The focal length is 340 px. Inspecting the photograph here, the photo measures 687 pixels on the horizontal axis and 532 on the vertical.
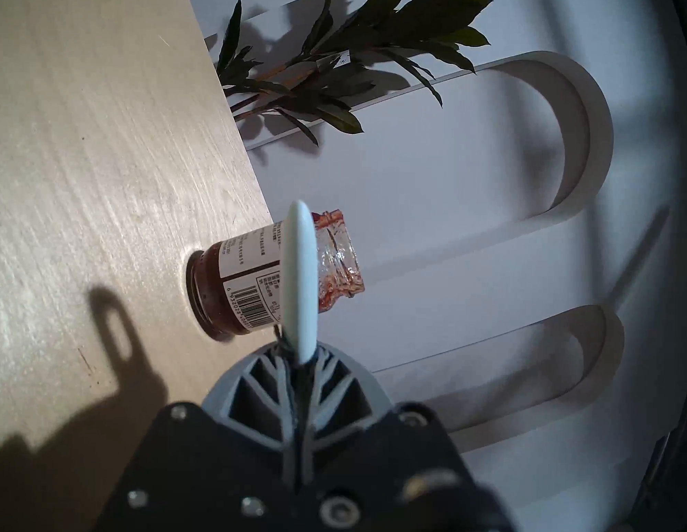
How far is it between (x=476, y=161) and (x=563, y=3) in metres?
0.85

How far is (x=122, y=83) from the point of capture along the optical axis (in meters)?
0.16

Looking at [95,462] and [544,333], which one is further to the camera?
[544,333]

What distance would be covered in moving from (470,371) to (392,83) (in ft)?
5.57

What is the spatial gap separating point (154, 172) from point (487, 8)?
167.9 centimetres

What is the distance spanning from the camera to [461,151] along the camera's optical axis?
65.47 inches

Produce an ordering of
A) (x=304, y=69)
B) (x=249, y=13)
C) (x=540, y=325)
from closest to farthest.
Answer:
(x=304, y=69), (x=249, y=13), (x=540, y=325)

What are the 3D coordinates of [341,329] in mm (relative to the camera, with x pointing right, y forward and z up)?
(-6, 1731, -329)

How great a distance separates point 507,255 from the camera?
164.5cm

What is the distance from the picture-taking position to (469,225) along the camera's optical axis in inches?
70.37

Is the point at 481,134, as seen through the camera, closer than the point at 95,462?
No

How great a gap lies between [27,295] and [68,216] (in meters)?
0.04

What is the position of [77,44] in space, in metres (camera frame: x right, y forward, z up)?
(-0.126, 0.124, 0.107)

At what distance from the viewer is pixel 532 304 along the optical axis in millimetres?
1741

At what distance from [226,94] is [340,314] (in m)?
1.14

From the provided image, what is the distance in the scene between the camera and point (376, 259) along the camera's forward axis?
5.947ft

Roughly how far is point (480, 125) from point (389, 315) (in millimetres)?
1045

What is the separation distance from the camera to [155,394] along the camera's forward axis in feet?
0.41

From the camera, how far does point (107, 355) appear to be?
10.7 cm

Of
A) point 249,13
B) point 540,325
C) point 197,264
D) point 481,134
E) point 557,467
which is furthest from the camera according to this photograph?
point 557,467

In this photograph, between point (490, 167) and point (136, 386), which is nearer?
point (136, 386)

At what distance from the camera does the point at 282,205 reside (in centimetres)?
169.5

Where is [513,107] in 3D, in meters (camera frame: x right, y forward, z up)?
(0.860, 1.605, 0.782)
